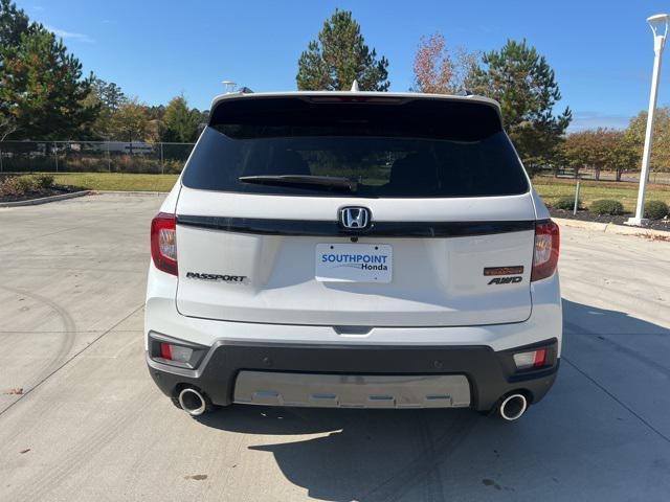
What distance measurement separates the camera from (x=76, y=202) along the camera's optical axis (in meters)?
17.7

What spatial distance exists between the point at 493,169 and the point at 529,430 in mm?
1663

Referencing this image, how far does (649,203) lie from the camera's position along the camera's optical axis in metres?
14.2

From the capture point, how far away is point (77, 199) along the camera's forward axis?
62.1 feet

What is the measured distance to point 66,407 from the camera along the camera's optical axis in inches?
135

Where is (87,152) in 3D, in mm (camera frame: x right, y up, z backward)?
(-14995, 5992, -32844)

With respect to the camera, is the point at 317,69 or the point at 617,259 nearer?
the point at 617,259

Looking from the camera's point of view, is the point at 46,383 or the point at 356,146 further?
the point at 46,383

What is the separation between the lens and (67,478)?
2.71 m

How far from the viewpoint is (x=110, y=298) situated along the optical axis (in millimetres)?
5891

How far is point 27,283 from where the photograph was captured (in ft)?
21.2

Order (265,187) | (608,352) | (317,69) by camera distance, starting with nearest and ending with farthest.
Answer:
1. (265,187)
2. (608,352)
3. (317,69)

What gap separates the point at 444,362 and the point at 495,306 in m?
0.34

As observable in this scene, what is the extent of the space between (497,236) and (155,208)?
49.0 feet

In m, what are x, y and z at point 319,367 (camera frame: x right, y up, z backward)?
(-0.07, -0.51, -2.38)

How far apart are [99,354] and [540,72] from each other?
99.5 feet

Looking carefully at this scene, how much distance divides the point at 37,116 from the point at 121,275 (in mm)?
31658

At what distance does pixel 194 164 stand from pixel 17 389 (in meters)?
2.24

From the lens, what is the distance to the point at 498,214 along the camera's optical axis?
242 centimetres

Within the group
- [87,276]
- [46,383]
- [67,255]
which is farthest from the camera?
[67,255]

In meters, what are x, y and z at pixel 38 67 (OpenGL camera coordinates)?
(-17.72, 10.97, -32.38)

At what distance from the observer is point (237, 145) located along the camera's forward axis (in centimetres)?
266

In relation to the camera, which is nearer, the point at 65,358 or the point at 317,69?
the point at 65,358
